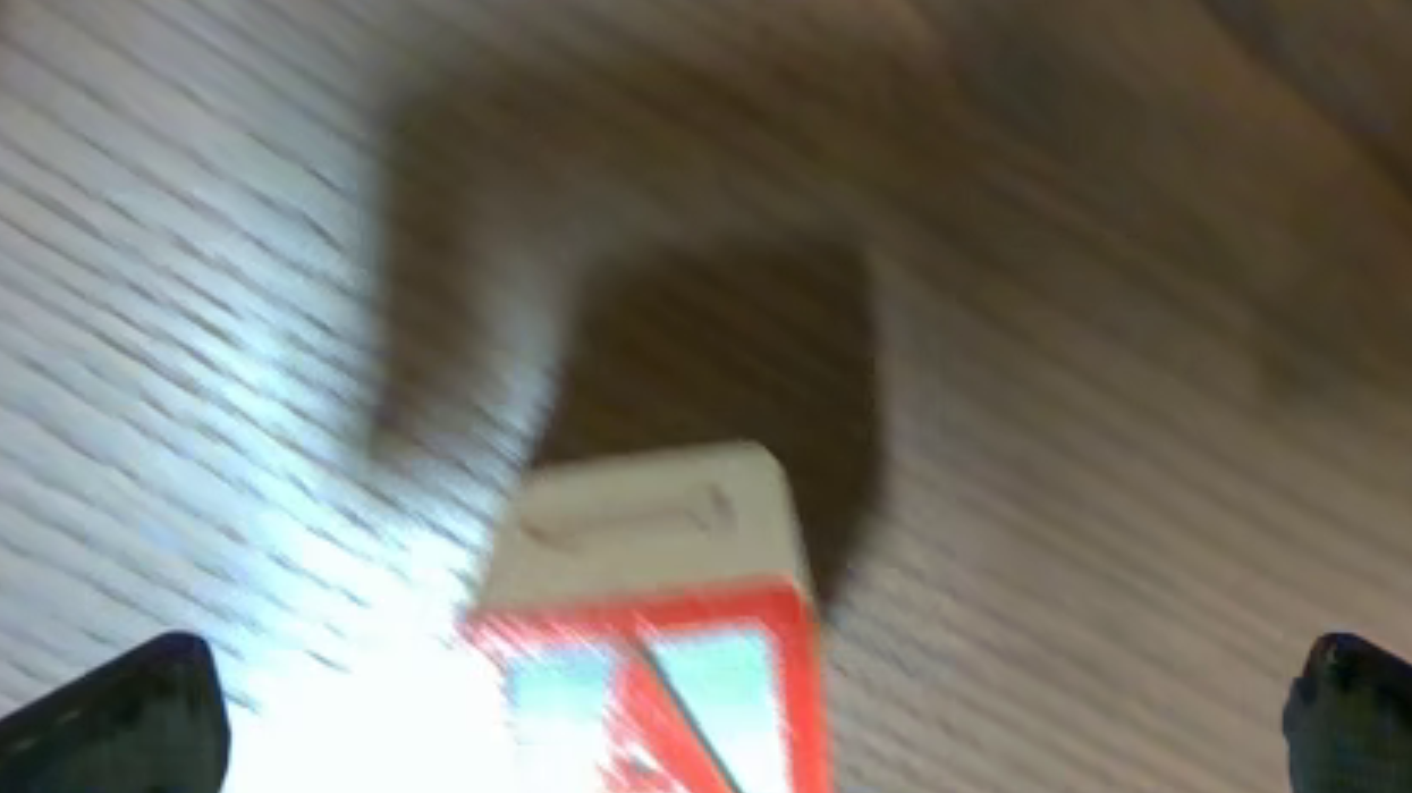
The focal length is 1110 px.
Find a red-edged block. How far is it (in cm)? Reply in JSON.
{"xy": [665, 716], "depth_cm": 9.2}
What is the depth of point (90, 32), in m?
0.106
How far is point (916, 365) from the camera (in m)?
0.119
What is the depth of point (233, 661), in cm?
12.3
